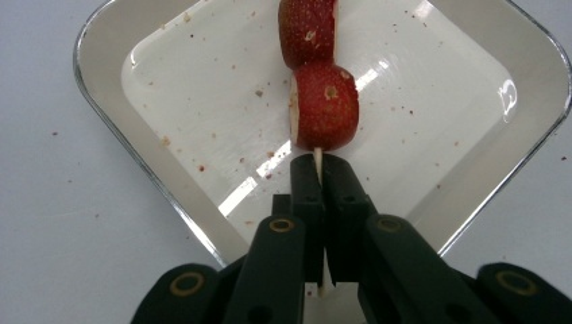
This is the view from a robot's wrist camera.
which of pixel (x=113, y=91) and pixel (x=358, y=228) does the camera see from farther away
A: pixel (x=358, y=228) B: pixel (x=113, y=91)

B

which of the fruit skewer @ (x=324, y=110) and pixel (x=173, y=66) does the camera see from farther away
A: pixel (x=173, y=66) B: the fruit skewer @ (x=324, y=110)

A

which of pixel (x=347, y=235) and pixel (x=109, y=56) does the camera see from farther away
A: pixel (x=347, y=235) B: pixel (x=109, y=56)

B

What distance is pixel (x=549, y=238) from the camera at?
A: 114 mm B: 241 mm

A

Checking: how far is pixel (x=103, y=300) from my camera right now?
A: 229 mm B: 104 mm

B

